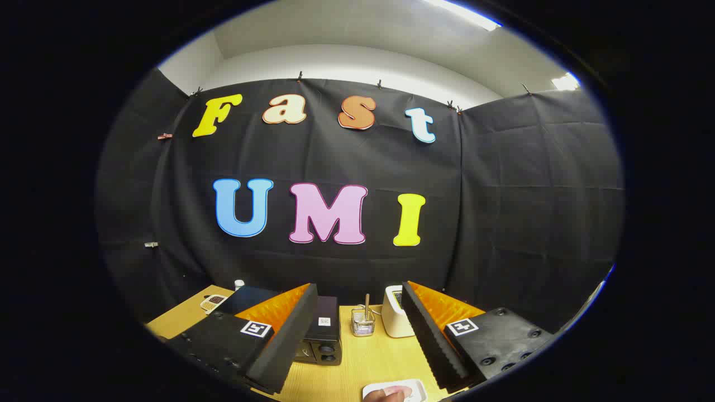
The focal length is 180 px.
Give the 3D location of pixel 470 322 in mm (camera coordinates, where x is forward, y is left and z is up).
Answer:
(61, -53, -65)

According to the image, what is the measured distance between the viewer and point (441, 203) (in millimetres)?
952

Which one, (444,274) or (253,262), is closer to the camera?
(253,262)

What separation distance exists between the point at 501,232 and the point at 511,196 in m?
0.218

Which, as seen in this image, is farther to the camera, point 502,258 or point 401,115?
point 401,115

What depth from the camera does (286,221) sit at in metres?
0.785

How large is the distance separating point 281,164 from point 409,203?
2.181 feet

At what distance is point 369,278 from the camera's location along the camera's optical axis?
862 mm

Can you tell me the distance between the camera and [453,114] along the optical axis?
1.010 meters

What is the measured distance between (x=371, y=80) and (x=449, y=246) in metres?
1.281

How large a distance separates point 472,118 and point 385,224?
99.0 cm

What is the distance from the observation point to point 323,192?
82.1 cm

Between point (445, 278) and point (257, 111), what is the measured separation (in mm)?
1548

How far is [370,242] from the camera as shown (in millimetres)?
865

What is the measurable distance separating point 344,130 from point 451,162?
65.0 cm

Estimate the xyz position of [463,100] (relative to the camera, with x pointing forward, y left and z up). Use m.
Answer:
(1.050, -0.805, 0.988)

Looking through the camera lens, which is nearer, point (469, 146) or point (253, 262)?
point (253, 262)

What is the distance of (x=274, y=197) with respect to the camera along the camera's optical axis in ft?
2.539

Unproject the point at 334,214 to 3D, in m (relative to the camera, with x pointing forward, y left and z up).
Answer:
(0.831, 0.130, -0.030)

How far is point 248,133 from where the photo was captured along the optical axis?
0.734m

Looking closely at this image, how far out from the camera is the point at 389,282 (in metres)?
0.883
